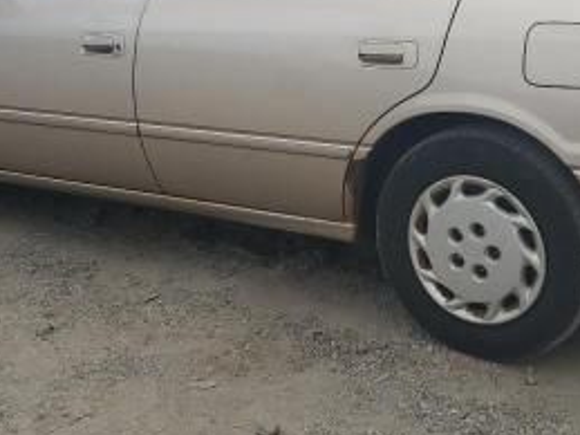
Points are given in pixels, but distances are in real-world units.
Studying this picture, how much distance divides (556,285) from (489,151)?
1.37 ft

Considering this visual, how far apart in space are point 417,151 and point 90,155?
4.61 feet

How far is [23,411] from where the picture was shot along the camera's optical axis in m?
3.59

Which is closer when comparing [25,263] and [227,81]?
[227,81]

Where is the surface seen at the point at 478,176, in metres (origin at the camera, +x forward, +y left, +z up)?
(3.37, -0.53, 0.12)

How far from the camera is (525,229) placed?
3.36 meters

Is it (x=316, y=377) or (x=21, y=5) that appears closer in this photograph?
(x=316, y=377)

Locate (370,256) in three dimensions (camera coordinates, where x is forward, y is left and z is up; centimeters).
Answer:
(453, -30, -15)

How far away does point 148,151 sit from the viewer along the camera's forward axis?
416 centimetres

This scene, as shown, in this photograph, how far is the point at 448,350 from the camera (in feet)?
12.1

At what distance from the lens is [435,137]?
3.44 m

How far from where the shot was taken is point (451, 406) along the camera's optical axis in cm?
339

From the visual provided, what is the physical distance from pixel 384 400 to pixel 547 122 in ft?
3.03

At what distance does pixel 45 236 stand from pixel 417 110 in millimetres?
2100

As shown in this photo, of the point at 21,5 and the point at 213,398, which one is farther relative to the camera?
the point at 21,5

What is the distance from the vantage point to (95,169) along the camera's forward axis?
4400mm

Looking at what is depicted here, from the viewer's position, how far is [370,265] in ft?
14.6

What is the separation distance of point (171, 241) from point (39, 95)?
2.67 feet

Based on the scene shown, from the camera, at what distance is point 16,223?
517cm

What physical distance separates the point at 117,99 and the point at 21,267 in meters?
0.89

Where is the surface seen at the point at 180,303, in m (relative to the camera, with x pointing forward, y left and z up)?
(4.24, 0.38, -0.29)
